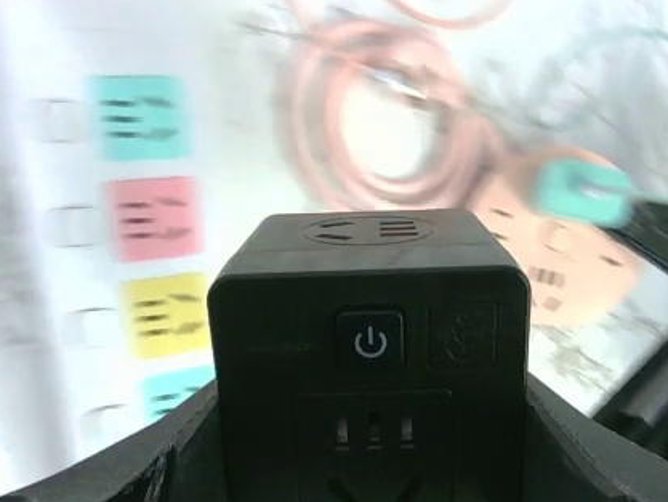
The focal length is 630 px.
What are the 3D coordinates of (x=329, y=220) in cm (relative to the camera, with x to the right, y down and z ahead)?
(-0.1, -0.7, 15.2)

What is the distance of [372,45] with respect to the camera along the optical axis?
1.155 feet

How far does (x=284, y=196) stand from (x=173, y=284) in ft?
0.264

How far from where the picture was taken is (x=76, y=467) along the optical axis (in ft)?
0.299

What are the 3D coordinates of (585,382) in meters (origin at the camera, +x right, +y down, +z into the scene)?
(0.176, 0.092, 0.422)

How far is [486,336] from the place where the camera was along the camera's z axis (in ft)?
0.359

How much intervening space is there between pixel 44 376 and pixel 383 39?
24.3 cm

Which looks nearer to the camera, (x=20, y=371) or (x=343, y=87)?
(x=20, y=371)

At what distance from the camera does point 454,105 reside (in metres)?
0.375

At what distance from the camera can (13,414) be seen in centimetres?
28.1

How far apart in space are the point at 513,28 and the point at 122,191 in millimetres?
258

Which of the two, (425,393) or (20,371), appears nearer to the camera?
(425,393)

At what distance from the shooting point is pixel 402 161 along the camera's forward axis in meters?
0.360

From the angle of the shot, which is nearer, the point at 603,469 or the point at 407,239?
the point at 603,469

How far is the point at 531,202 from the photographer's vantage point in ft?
1.128

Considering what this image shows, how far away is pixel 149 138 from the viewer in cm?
27.5

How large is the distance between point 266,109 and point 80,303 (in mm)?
132

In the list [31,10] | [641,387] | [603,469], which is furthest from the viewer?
[641,387]

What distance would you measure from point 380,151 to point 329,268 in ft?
0.829

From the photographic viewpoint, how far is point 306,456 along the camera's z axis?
115mm

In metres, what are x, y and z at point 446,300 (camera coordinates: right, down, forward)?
(0.020, 0.009, 0.109)

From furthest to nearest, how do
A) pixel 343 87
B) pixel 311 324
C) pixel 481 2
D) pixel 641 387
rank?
pixel 641 387
pixel 481 2
pixel 343 87
pixel 311 324

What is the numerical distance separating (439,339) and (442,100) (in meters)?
0.285
